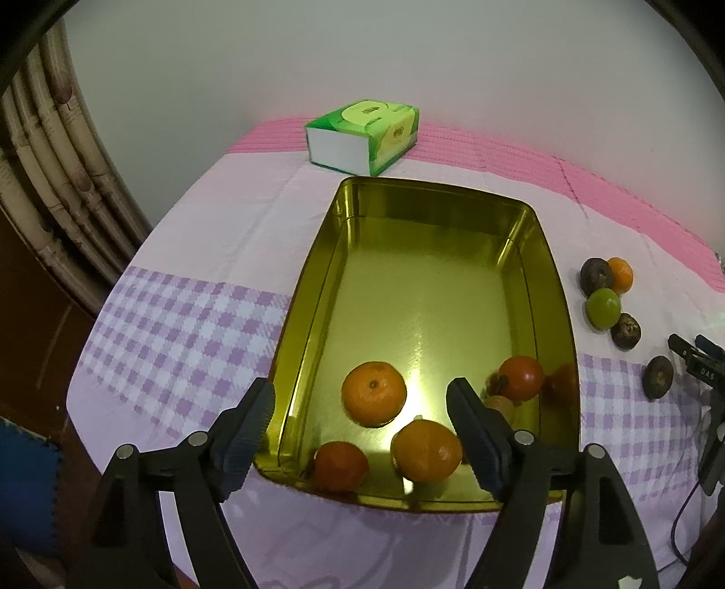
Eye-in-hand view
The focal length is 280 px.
Tell me which of the point at 159,253 and the point at 264,305 sits nearer to the lens. Tell me briefly.
=> The nearer one is the point at 264,305.
Tell me which of the point at 528,447 and the gold tin at 560,290 sits nearer to the lens. Tell me briefly.
=> The nearer one is the point at 528,447.
Tell me which of the point at 566,263 and the orange at 374,393 sits nearer to the lens. Tell me briefly.
=> The nearer one is the orange at 374,393.
Tell me which of the point at 506,184 and the point at 187,343 sits nearer to the lens. Tell me briefly.
=> The nearer one is the point at 187,343.
